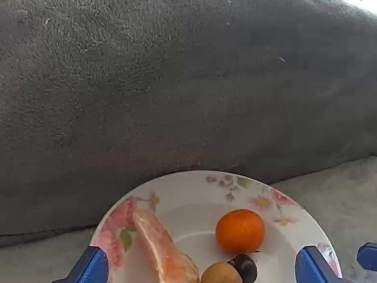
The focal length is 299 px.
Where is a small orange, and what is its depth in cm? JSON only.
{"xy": [240, 232], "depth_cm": 21.1}
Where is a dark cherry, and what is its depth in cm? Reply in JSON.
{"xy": [245, 268], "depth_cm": 19.7}
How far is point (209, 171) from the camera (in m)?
0.252
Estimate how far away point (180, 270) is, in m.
0.182
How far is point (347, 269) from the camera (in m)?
0.235
